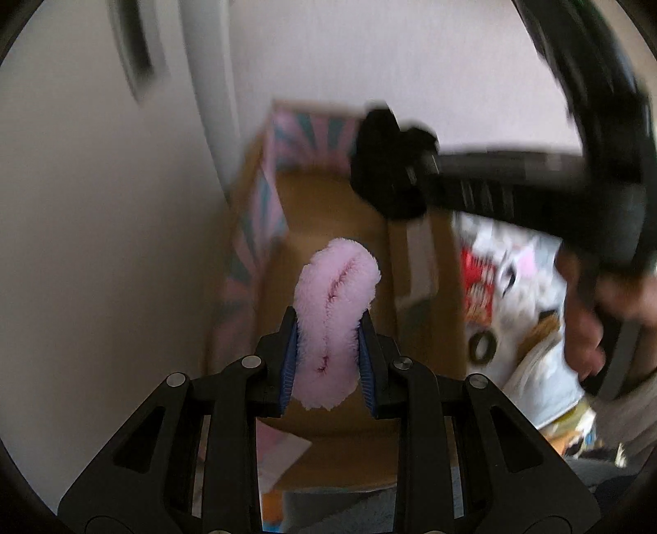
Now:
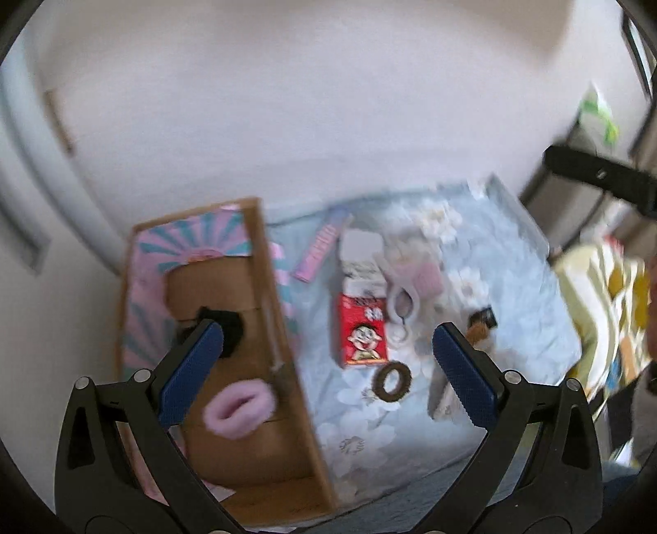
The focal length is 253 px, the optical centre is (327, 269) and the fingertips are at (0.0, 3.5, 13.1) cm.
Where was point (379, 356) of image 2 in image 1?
[485, 318]
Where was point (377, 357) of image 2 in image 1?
[483, 318]
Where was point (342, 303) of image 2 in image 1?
[465, 259]
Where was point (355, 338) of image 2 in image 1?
[472, 293]
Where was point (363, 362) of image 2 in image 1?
[474, 319]
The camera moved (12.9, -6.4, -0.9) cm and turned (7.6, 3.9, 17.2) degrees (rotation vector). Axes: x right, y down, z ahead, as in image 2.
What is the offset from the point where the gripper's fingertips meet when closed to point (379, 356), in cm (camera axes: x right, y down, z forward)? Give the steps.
In image 1: (485, 318)
Lens distortion: too large to triangulate
Depth ≈ 27.6 cm
Right of the camera ≈ 6.0 cm
Down from the camera ≈ 10.1 cm
From the fingertips = (right, down, depth) - fingertips = (6.0, 10.1, 27.6) - (0.0, 3.5, 13.1) = (6.0, 6.6, 14.5) cm
Between the fingers? no
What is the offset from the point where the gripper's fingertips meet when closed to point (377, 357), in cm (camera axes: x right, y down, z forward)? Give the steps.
In image 1: (483, 318)
Lens distortion: too large to triangulate
Depth ≈ 27.5 cm
Right of the camera ≈ 5.7 cm
Down from the camera ≈ 10.2 cm
From the fingertips = (right, down, depth) - fingertips = (5.7, 10.2, 27.5) - (0.0, 3.5, 13.1) = (5.7, 6.7, 14.4) cm
Between the fingers? no
